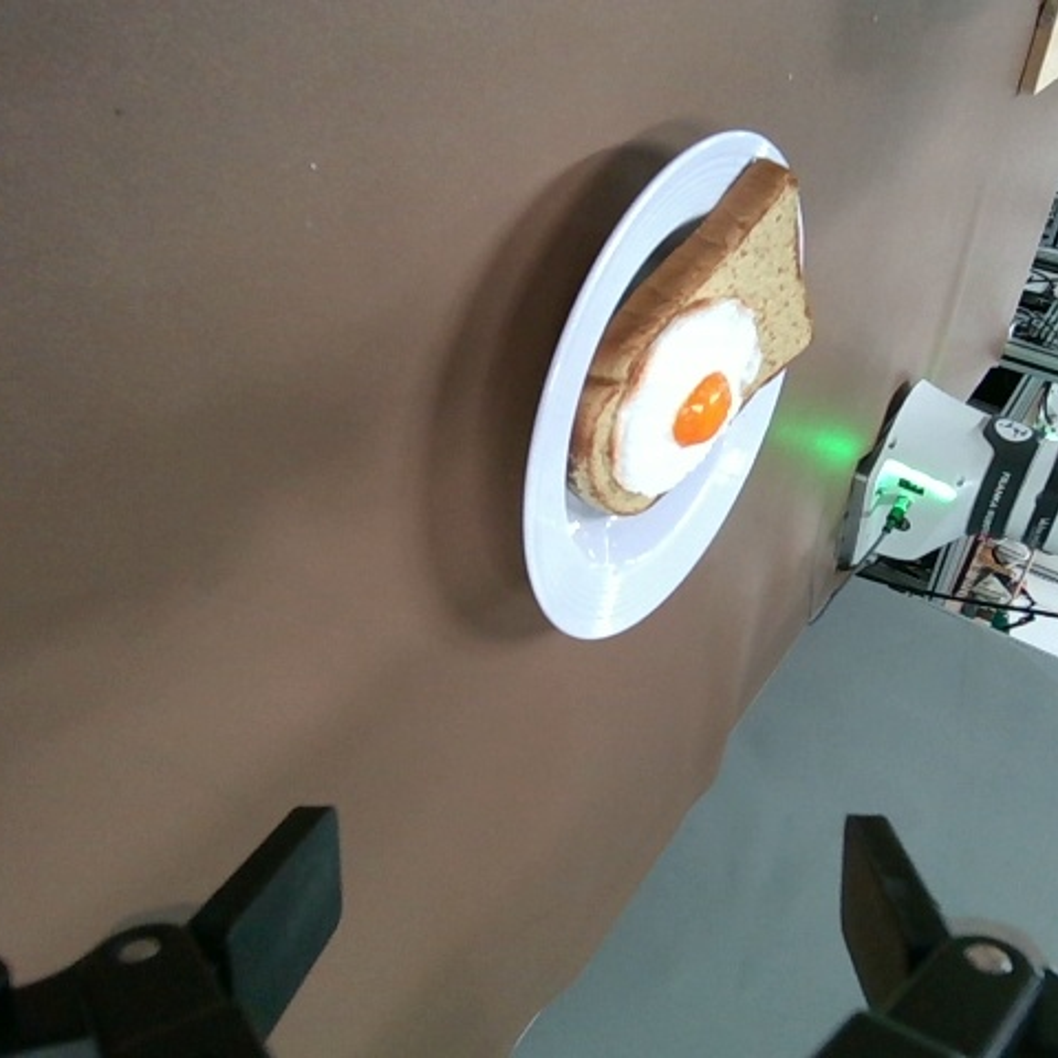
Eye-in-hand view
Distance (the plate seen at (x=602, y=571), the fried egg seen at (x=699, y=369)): 3.9 inches
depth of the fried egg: 13.7 inches
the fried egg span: 3.5 inches
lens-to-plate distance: 15.1 inches
